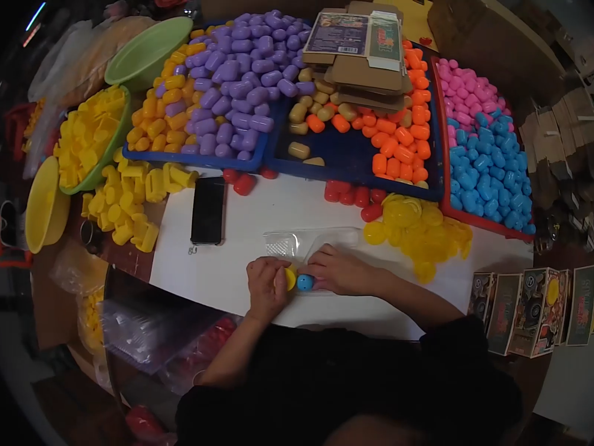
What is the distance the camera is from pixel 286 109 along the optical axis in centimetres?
44.5

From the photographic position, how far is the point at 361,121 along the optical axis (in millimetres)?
471

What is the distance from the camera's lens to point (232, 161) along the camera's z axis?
42.4 centimetres

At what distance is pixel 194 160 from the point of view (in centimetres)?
41.8

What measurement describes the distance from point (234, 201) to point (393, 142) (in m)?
0.38

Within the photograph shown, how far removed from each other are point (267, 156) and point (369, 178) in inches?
8.18

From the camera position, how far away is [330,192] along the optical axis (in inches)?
17.82

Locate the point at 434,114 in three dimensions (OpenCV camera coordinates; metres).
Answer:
(0.330, -0.269, 0.438)

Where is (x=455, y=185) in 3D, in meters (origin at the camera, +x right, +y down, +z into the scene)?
(0.344, -0.083, 0.406)

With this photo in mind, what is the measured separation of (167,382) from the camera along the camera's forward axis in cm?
72.6

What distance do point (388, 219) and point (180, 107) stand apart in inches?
20.86

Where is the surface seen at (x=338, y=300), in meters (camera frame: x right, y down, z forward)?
(0.079, 0.152, 0.427)

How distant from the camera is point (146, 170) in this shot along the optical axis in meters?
0.45

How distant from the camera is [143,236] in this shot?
0.43m

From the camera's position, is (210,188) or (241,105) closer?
(241,105)

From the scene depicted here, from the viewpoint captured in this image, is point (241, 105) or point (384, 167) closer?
point (241, 105)

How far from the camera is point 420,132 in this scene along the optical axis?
435 mm

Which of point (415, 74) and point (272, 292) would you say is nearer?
point (272, 292)

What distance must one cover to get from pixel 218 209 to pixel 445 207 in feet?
1.59

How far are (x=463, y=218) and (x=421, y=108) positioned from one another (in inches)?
10.47

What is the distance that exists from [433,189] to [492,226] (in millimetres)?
187
